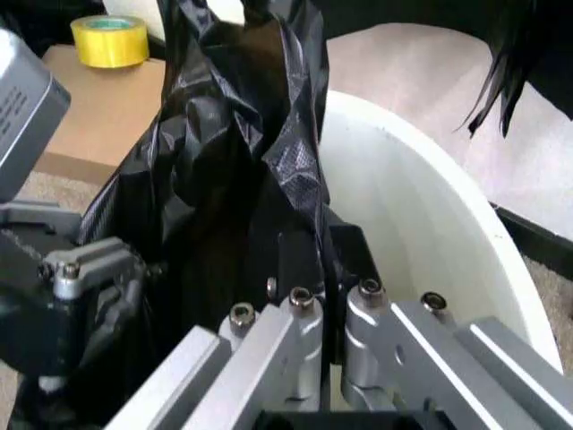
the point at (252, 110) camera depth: 138 millimeters
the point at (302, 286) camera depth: 99 millimeters
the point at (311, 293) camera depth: 92 millimeters
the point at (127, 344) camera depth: 145 millimeters
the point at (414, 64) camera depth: 368 millimeters
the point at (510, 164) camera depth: 371 millimeters
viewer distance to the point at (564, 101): 261 millimeters
